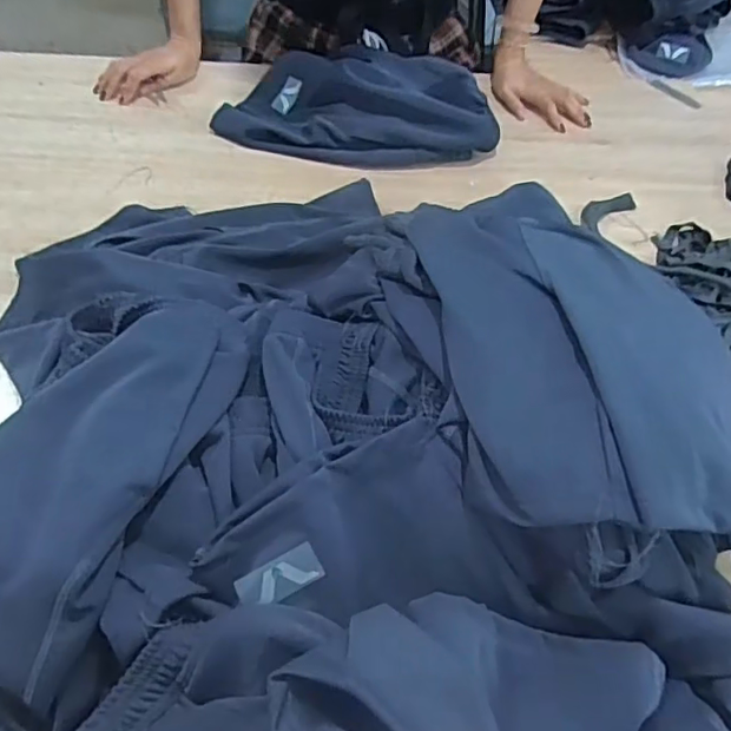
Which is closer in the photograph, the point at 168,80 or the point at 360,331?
the point at 360,331

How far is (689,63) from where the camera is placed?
46.19 inches

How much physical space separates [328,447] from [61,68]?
81.9 cm

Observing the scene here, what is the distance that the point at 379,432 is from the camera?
485 mm

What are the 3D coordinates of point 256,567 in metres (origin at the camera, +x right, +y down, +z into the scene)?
(-0.073, 0.136, 0.446)

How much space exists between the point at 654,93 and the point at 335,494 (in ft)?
3.005

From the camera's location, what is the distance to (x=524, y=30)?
1.000m

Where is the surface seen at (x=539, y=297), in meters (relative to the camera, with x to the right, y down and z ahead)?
(0.128, -0.050, 0.487)

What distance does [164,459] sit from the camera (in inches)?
18.21

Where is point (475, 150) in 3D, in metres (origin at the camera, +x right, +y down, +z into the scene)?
(0.153, -0.299, 0.922)

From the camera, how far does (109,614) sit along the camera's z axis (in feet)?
1.399

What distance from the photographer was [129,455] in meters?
0.456

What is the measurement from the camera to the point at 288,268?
2.394ft

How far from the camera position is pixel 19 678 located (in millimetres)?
415

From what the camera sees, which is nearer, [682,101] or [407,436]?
[407,436]

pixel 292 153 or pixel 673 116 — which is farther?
pixel 673 116

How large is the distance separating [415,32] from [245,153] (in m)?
0.345

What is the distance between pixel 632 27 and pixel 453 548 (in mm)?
1098

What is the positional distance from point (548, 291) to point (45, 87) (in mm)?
831

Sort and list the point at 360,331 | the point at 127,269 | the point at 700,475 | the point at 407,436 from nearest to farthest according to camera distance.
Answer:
the point at 700,475
the point at 407,436
the point at 360,331
the point at 127,269

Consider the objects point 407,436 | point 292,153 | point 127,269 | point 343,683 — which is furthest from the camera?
point 292,153

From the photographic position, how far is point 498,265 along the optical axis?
514mm

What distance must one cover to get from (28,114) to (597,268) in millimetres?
812
